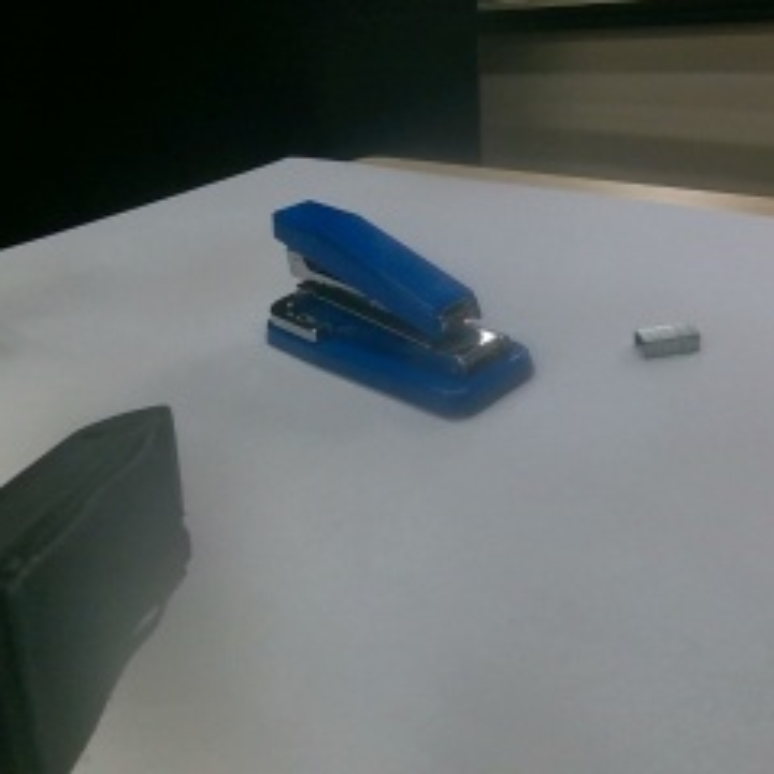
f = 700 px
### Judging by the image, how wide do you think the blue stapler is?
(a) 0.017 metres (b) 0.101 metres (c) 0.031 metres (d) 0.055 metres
(d)

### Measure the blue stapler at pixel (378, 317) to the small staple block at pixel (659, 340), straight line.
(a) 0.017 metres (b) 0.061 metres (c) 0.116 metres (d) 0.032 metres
(c)

